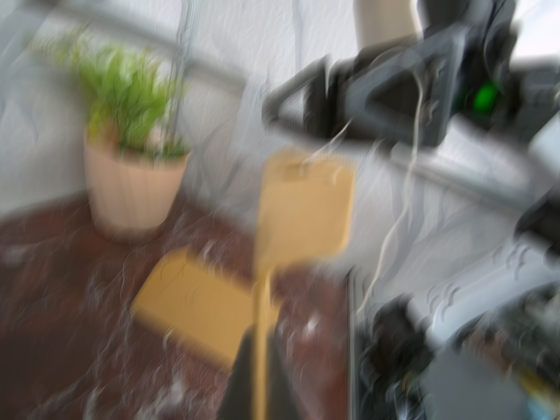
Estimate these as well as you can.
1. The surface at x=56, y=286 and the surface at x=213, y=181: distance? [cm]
51.8
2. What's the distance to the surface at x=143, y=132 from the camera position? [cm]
48.5
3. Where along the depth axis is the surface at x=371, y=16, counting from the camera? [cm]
18.8
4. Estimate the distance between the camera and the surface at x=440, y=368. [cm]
56.4
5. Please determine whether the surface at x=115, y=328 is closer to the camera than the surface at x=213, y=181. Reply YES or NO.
YES.
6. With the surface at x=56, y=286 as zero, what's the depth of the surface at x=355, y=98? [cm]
-22.3
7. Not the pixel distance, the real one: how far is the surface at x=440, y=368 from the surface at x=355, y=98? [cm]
66.7
